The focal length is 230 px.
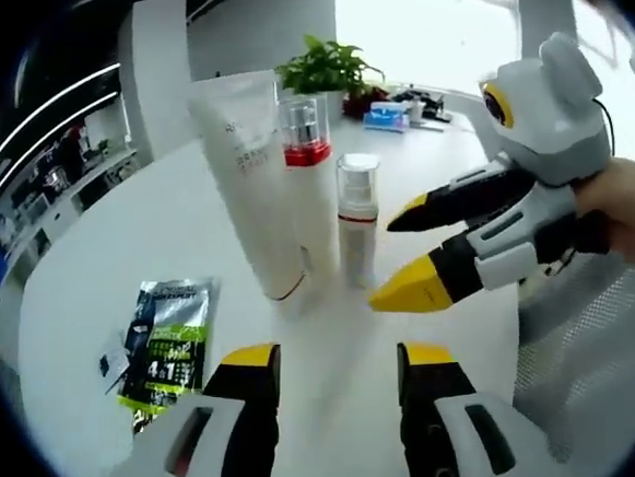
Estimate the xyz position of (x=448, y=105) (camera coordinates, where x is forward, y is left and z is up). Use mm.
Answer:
(1477, -1073, 1130)

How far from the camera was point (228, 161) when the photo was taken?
0.335 feet

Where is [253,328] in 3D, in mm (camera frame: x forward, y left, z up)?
(190, 58, -80)

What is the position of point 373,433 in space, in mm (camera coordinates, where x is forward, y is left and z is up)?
(113, -36, -133)

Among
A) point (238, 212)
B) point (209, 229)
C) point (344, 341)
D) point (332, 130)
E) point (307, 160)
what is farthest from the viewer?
point (332, 130)

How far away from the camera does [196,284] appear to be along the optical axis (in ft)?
0.764

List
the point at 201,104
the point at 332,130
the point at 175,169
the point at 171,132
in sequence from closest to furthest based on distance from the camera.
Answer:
the point at 201,104 < the point at 175,169 < the point at 332,130 < the point at 171,132

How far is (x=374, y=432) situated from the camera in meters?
0.114

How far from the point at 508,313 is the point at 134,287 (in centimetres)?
44.4

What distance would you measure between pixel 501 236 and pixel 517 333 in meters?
0.151

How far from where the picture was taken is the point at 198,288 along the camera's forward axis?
0.230m

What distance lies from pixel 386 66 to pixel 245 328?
221.1 cm

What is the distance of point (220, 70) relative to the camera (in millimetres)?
2169

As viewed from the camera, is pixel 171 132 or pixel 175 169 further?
pixel 171 132

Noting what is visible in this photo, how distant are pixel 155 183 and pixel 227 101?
623 mm

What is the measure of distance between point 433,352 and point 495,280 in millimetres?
44

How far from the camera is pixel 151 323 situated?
19.1 centimetres

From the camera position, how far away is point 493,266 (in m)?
0.081

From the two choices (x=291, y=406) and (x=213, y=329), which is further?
(x=213, y=329)

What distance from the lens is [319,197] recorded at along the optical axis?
173mm

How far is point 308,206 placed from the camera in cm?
17.3

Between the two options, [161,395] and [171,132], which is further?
[171,132]

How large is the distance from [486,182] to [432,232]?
15.2cm
